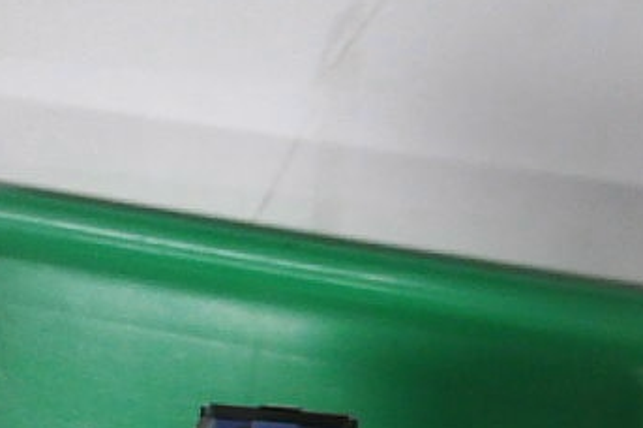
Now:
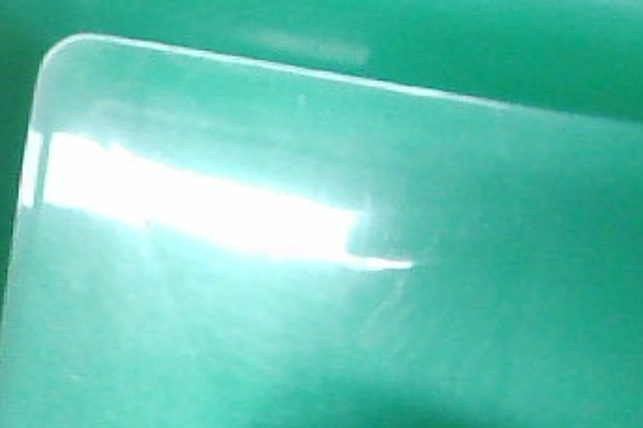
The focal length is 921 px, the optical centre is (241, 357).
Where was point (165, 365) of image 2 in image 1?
out of view
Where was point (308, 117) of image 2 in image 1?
[99, 299]
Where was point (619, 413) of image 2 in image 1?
out of view
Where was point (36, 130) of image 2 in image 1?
out of view
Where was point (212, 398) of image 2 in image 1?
out of view
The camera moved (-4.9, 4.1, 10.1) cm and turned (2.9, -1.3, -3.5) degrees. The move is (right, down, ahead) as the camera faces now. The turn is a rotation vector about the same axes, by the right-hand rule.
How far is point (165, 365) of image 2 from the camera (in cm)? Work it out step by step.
In image 1: out of view, so can't triangulate
Depth by eye ~ 19.4 cm
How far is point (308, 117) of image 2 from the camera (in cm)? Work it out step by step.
In image 1: (99, 299)
Lens distortion: small
Without the rotation = (99, 299) rotated by (-2.9, 1.3, 3.5) degrees = (123, 338)
Parallax in y = 338 - 117 = 221 px
Pixels from centre = 338 - 357 = -19 px
Depth = (focal length * move down - pixels from centre * move ahead) / parallax = (921 * 4.1 - (-19) * 10.1) / 221 = (3776.1 - (-191.9)) / 221 = 3968 / 221 = 18.0 cm
